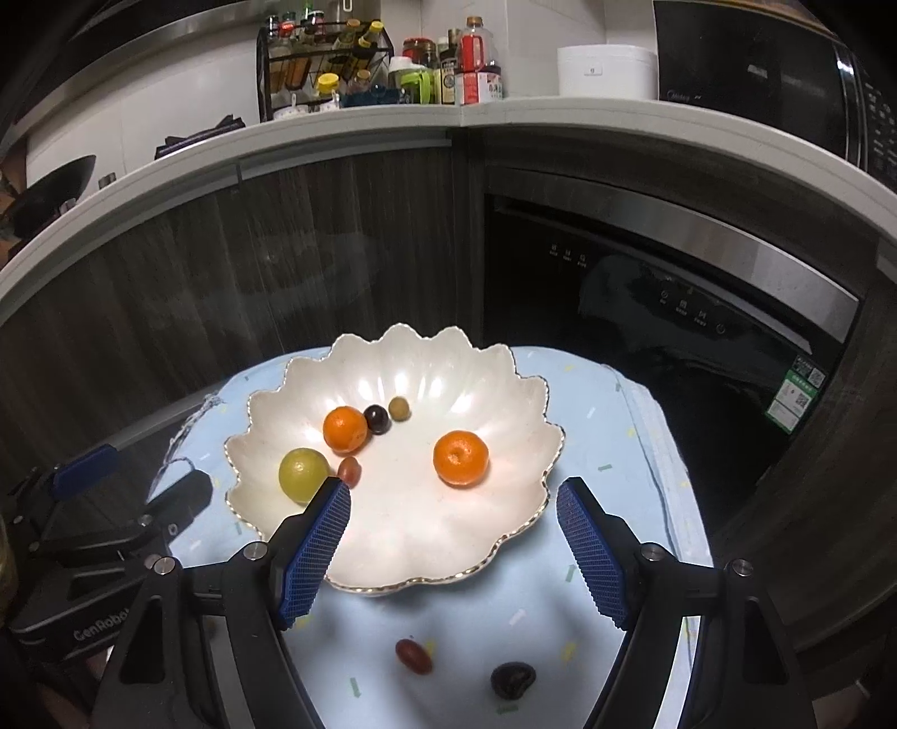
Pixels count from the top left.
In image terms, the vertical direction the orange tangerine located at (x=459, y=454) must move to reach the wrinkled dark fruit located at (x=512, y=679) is down.
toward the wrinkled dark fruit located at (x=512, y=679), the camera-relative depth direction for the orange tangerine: closer
